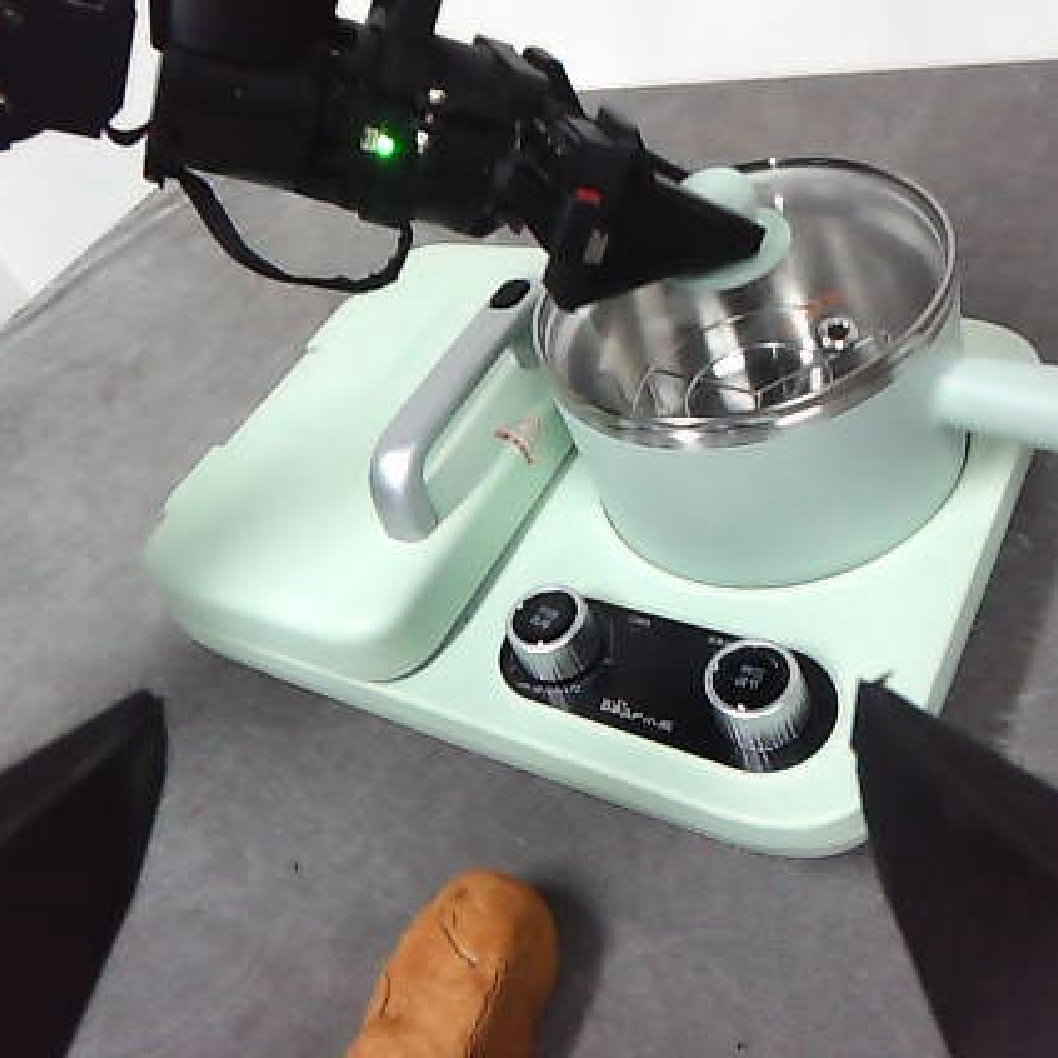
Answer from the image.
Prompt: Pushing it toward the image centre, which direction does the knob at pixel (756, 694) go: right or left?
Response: left

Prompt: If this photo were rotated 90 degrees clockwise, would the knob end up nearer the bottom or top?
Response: bottom

